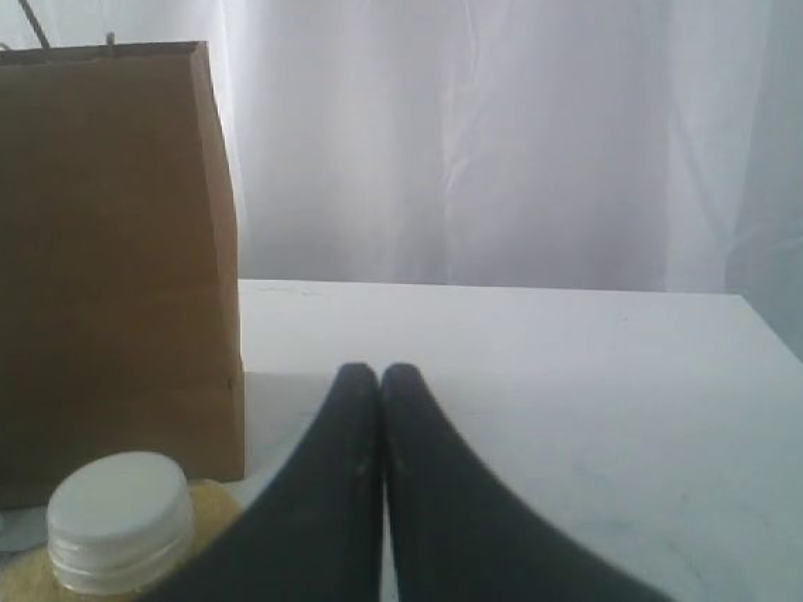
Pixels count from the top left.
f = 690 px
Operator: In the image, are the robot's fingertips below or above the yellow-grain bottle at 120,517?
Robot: The robot's fingertips appear above the yellow-grain bottle at 120,517 in the image.
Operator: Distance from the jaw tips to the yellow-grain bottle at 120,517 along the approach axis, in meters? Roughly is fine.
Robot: Around 0.06 meters forward.
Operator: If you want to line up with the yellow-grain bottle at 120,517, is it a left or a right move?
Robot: My answer: left.
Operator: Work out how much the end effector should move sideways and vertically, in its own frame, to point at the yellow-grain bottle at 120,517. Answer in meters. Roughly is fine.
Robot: You'd move 0.07 meters left and 0.07 meters down.
